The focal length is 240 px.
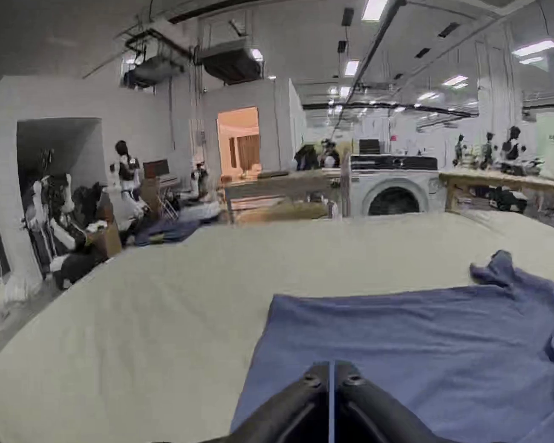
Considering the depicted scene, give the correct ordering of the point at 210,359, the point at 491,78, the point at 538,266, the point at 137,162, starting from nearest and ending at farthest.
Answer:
the point at 210,359, the point at 538,266, the point at 137,162, the point at 491,78

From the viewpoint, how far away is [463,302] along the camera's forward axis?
12.46 inches

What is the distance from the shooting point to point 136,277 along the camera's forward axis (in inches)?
25.14

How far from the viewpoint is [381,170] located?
133.8 cm

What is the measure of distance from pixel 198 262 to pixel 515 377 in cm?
75.8

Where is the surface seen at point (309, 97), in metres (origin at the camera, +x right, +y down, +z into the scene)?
(0.935, -4.366, 7.823)

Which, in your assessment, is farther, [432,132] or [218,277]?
[432,132]

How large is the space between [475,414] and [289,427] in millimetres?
252

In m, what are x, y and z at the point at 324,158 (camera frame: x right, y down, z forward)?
(0.544, -0.761, 2.820)

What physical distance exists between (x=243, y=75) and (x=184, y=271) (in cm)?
609.6

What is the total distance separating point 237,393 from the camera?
0.814ft

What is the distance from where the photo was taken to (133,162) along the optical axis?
3276 mm

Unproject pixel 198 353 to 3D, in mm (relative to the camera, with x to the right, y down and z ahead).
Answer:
(-129, 195, 327)

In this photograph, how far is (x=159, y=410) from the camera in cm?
22.3

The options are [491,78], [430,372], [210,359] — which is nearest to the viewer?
[430,372]

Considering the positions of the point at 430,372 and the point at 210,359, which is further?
the point at 210,359

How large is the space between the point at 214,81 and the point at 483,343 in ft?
24.01

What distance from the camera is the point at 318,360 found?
0.28 m

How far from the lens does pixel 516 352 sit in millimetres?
183

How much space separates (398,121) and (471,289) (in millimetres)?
8160

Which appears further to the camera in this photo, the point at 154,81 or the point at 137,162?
the point at 154,81

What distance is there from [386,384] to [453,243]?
0.58m

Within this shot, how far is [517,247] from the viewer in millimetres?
488
